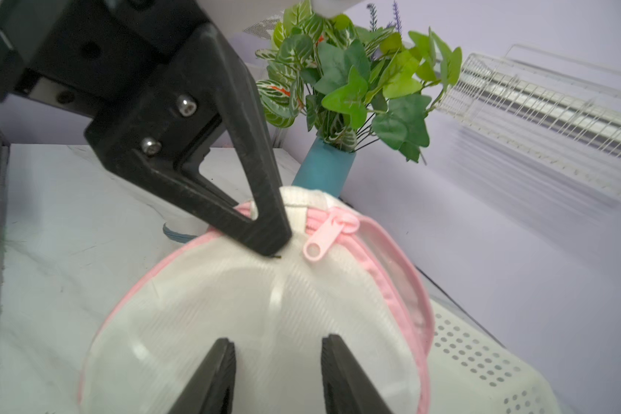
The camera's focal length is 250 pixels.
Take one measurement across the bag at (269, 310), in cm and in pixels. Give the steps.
True size: about 14.3 cm
Opposite edges: (113, 310), (431, 310)
Size in the image = 431 - 113 = 318 px
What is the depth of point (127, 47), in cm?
8.2
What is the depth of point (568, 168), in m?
0.406
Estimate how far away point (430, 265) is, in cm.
58.4
